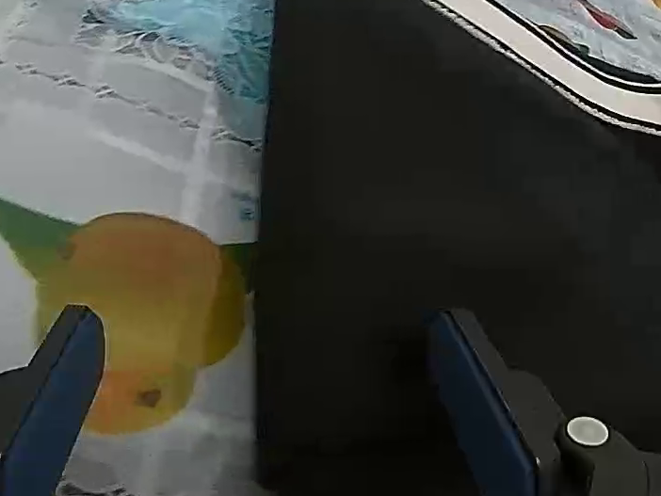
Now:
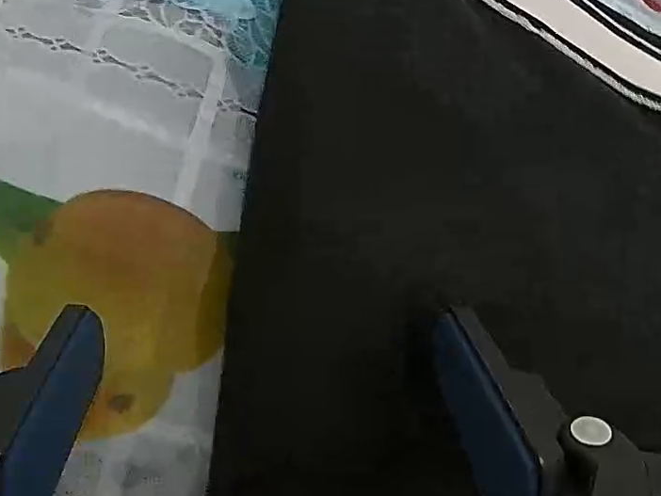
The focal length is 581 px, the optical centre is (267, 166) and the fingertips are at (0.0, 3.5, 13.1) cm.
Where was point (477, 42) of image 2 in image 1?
[451, 64]
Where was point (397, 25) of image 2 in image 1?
[381, 50]
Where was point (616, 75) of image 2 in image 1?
[572, 91]
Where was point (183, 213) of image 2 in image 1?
[189, 230]
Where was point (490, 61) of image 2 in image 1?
[464, 82]
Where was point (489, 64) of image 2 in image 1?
[463, 85]
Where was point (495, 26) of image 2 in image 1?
[465, 49]
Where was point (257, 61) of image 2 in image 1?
[243, 93]
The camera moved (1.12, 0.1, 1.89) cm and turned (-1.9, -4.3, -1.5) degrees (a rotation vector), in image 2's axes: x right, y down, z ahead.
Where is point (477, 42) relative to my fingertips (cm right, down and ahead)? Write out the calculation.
Same point in image 1: (451, 64)
Lens distortion: too large to triangulate
Depth ≈ 18.2 cm
Right of the camera ≈ 7.0 cm
Down from the camera ≈ -4.1 cm
Offset = (right, down, depth) − fingertips = (7.0, -4.1, 18.2) − (0.0, 3.5, 13.1) = (7.0, -7.6, 5.1) cm
Between the fingers? no
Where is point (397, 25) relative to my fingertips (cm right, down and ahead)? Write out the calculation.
Same point in image 1: (381, 50)
Lens distortion: too large to triangulate
Depth ≈ 16.9 cm
Right of the camera ≈ 3.9 cm
Down from the camera ≈ -4.3 cm
Offset = (right, down, depth) − fingertips = (3.9, -4.3, 16.9) − (0.0, 3.5, 13.1) = (3.9, -7.8, 3.8) cm
Between the fingers? no
